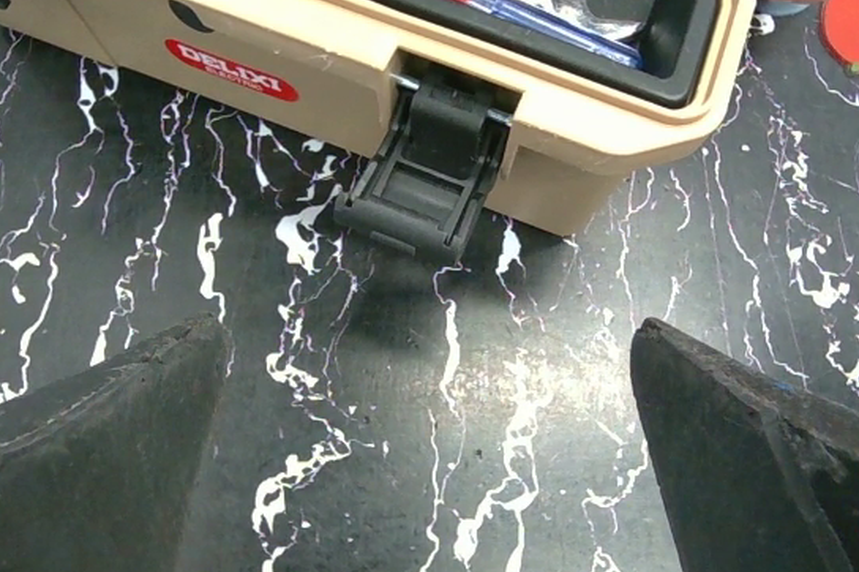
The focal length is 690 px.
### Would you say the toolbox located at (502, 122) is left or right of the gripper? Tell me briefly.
From the hand's current position, the toolbox located at (502, 122) is to the right.

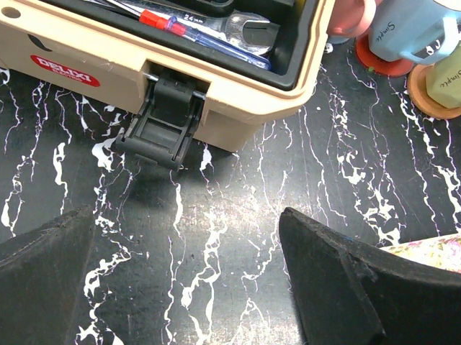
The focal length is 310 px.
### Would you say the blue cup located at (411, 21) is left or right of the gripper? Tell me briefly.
From the hand's current position, the blue cup located at (411, 21) is to the right.

